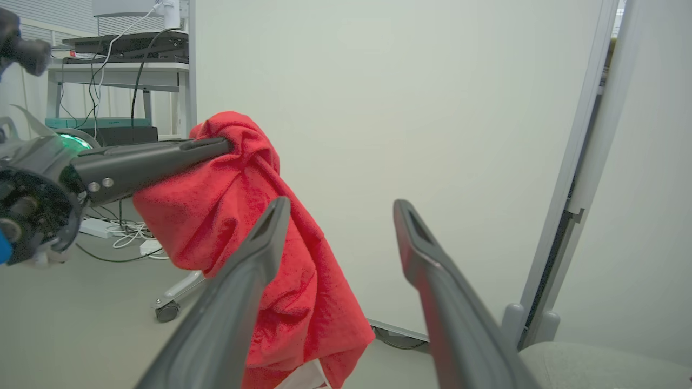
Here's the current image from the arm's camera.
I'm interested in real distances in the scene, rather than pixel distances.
distance from point (138, 131) to point (199, 84): 55 inches.
depth gap point (315, 176) vs point (558, 28): 9 inches.
point (593, 177) or point (187, 159) in front: Point (187, 159).
lens-to-point (199, 84) distance: 30 inches.
point (138, 131) camera range: 69 inches.
point (390, 196) distance from lens: 26 inches.
